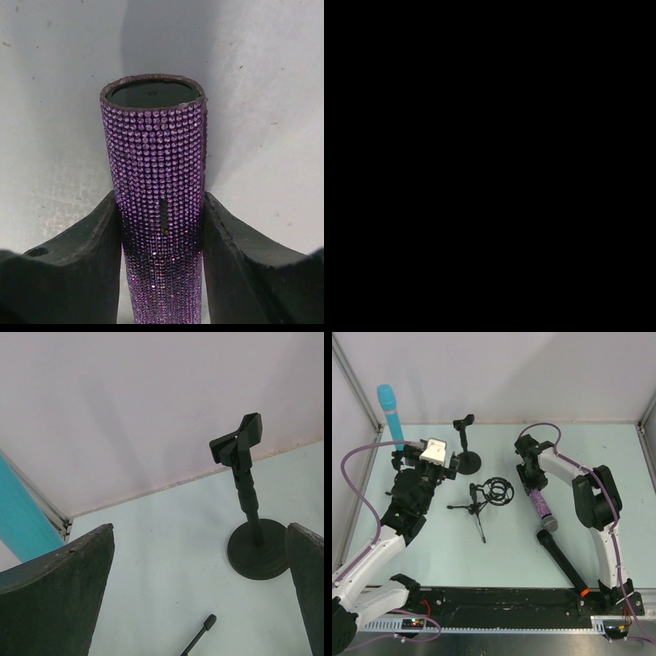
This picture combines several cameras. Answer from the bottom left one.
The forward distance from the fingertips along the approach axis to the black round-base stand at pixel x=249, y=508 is 15.9 cm.
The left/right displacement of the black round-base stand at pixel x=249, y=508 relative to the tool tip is 6.6 cm to the right.
